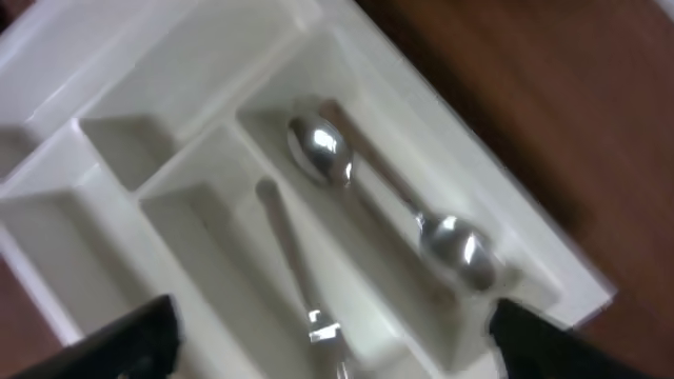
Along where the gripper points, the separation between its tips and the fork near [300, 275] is 0.16 meters.
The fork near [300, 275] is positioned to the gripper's left.
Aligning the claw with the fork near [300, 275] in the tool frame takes 0.03 meters to the left and 0.12 meters down.
